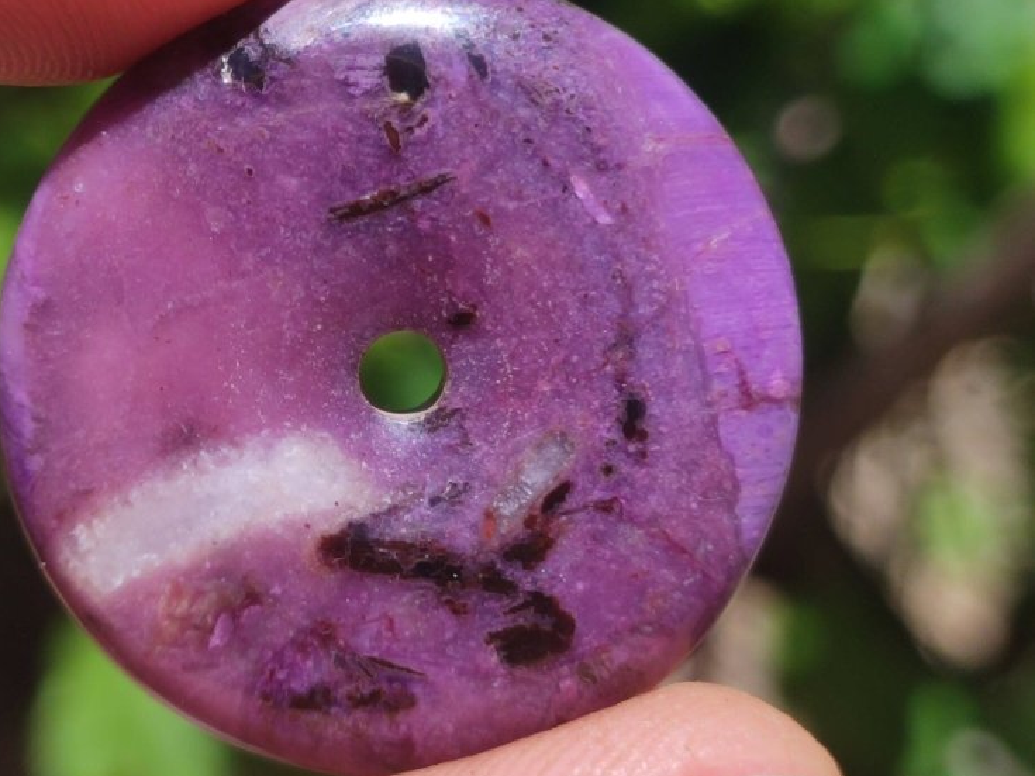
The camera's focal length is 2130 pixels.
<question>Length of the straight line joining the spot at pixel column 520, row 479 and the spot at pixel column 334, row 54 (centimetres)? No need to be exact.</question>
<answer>2 centimetres</answer>
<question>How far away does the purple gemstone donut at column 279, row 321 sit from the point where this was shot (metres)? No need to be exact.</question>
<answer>0.08 metres</answer>
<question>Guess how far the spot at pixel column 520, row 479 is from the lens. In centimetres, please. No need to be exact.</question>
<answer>8 centimetres</answer>
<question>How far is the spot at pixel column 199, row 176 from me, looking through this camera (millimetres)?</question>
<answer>86 millimetres</answer>
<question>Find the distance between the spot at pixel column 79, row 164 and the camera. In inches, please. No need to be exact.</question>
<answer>3 inches</answer>
